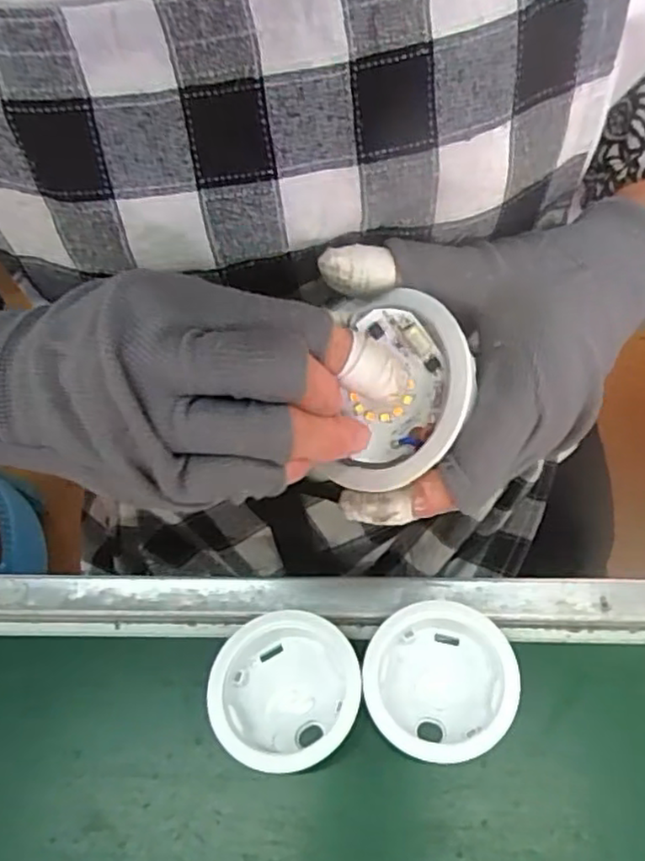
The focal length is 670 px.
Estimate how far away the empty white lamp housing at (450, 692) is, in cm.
32.7
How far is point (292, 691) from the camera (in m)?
0.32
